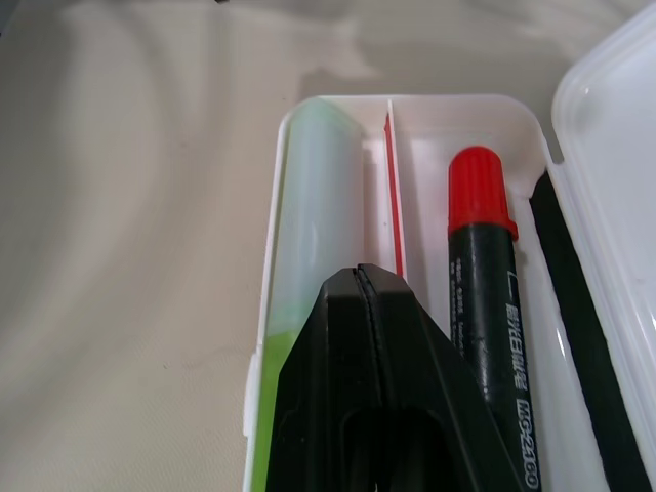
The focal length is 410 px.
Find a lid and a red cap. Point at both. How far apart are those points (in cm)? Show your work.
Lid: pixel (605, 105), depth ≈ 11.5 cm
Red cap: pixel (477, 190), depth ≈ 11.8 cm
Difference across the image ≈ 4.3 cm
Depth difference = 11.8 − 11.5 = 0.3 cm
Total distance = √(difference across the image² + depth difference²) = √(4.3² + 0.3²) = 4.3 cm
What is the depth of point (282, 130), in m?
0.123
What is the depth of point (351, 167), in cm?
12.2
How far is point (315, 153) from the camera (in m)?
0.118
